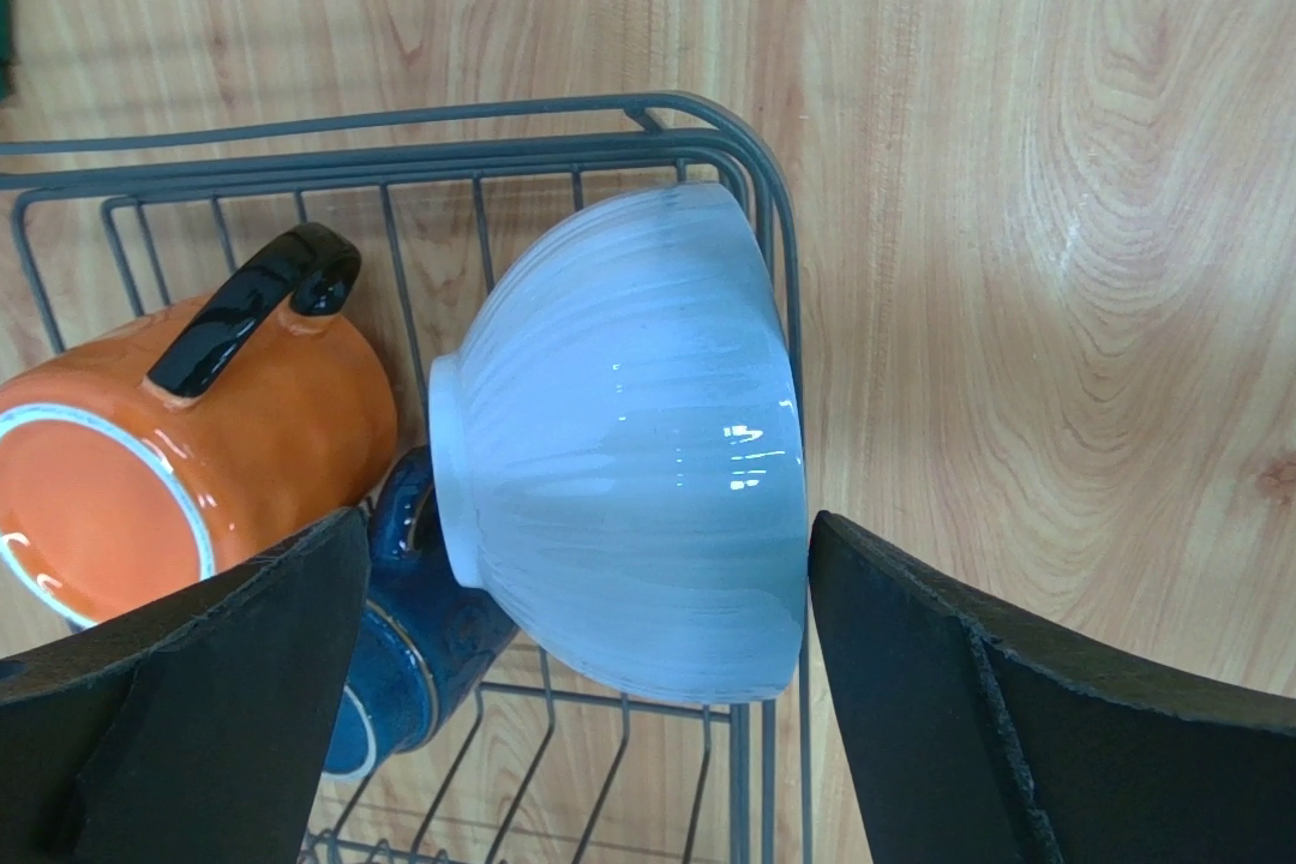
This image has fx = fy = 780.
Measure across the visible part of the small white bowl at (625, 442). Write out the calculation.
Physical size: about 7.1 cm
Edge pixels: (433, 474), (801, 435)
Size in the image = sqrt((801 - 433)^2 + (474 - 435)^2) = 370 px
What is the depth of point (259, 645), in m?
0.100
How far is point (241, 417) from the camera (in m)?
0.200
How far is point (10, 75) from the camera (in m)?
0.275
